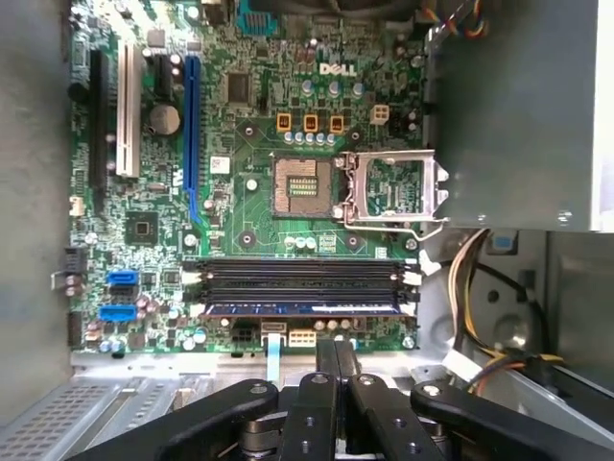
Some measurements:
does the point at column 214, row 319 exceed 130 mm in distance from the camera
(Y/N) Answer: Y.
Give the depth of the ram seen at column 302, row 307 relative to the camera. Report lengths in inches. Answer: Close to 10.1 in.
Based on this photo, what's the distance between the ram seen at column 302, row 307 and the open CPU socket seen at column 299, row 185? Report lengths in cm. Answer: The distance is about 8.5 cm.
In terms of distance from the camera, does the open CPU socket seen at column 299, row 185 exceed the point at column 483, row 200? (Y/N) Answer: Y.
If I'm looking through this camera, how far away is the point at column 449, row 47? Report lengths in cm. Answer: The depth is 25.4 cm.
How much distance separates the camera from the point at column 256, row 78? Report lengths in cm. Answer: 26.4 cm or so.
